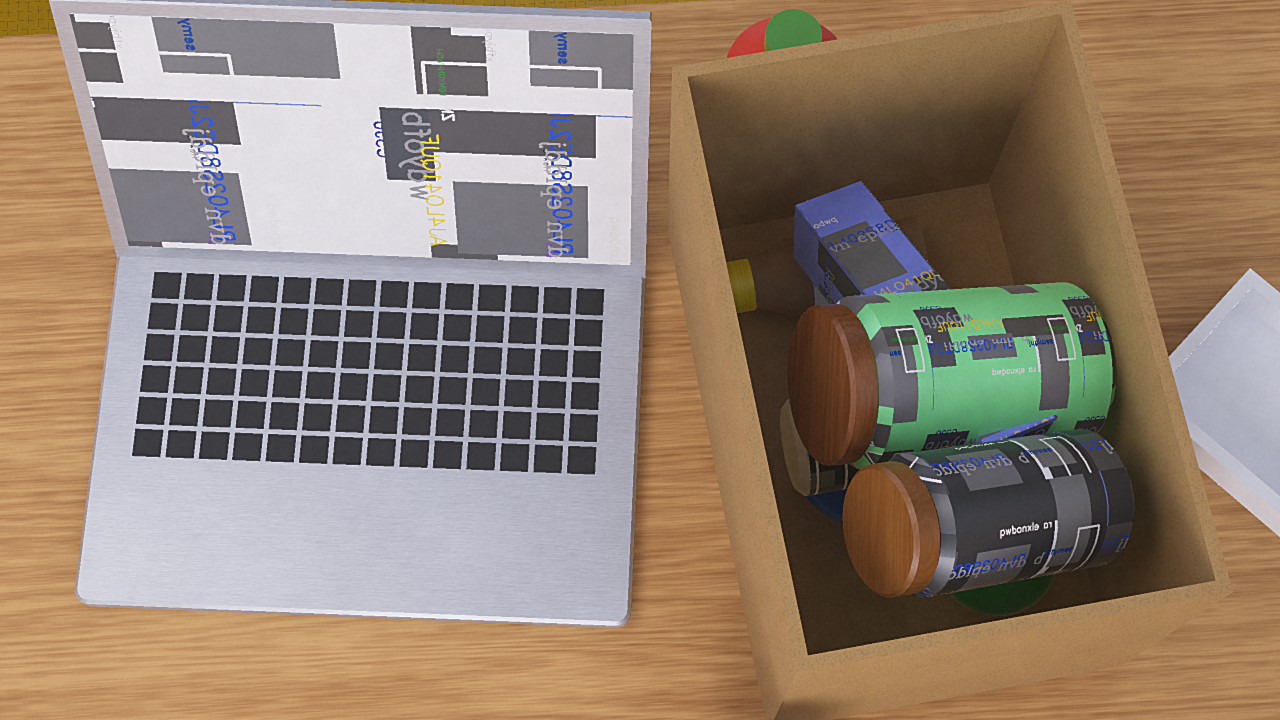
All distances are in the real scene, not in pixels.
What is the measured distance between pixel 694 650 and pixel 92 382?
0.382 m

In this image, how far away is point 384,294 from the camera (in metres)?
1.154

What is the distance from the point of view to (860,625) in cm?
110.6

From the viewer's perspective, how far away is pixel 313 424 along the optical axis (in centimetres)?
113.1

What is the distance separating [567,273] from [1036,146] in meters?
0.279

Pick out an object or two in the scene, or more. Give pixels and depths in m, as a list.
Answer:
- laptop (366, 307): 1.153 m

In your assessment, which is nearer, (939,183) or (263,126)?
(263,126)

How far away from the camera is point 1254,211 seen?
46.54 inches

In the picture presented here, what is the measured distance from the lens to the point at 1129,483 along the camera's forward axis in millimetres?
940

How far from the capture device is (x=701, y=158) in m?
0.955

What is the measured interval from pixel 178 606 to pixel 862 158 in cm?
45.5

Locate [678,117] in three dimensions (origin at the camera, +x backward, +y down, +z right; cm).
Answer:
(-98.3, -12.0, 1.9)

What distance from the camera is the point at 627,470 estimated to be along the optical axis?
1123mm

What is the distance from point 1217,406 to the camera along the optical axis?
1.143 m

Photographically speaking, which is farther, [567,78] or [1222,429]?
[1222,429]

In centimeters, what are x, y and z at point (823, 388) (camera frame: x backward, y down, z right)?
(-96.5, 1.4, 8.9)

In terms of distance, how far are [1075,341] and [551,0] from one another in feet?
3.629

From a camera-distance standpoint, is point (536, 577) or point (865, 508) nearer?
point (865, 508)
